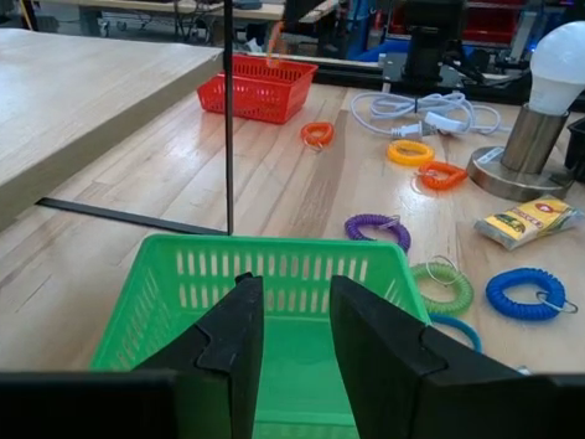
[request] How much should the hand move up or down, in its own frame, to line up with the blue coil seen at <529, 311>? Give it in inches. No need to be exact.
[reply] down: 4
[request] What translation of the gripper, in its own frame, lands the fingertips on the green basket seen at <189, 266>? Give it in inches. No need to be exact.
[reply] left: 2; down: 2; forward: 5
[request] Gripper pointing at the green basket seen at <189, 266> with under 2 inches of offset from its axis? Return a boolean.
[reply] False
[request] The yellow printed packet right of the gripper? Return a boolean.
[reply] True
